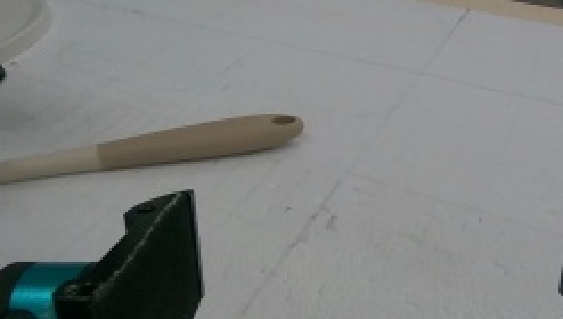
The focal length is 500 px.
- point-to-point distance the spot at pixel 215,142–the spot at pixel 5,219 (cm): 11
- the spot at pixel 215,142 distance from viewpoint (cm): 29
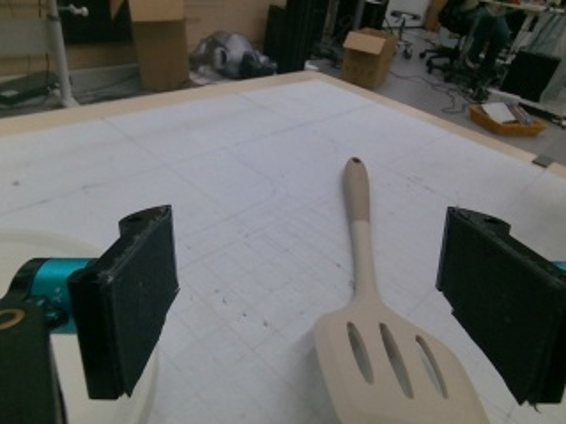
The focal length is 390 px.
- point-to-point distance the spot at pixel 43,18–the spot at pixel 244,174 (cm): 177
- the spot at pixel 351,80 distance from viewpoint (cm): 295
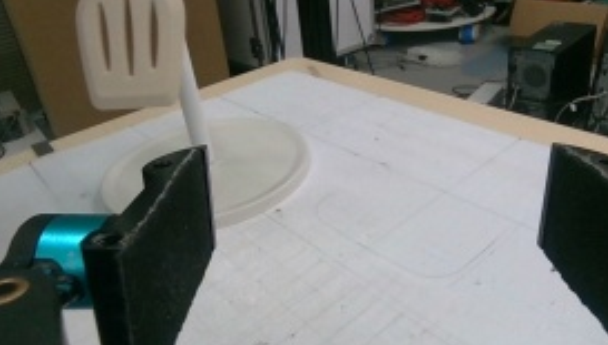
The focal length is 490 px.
- point-to-point distance the spot at pixel 513,281–the spot at pixel 459,339 (cm): 6
- the spot at pixel 459,339 distance from viewpoint (cm): 29
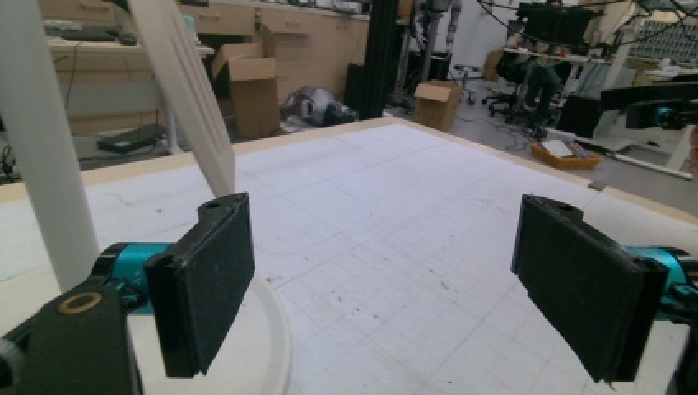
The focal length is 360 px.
- point-to-point distance the spot at pixel 32,18–the spot at pixel 346,153 (cm): 44
- the spot at pixel 32,18 distance from viewpoint (cm): 12
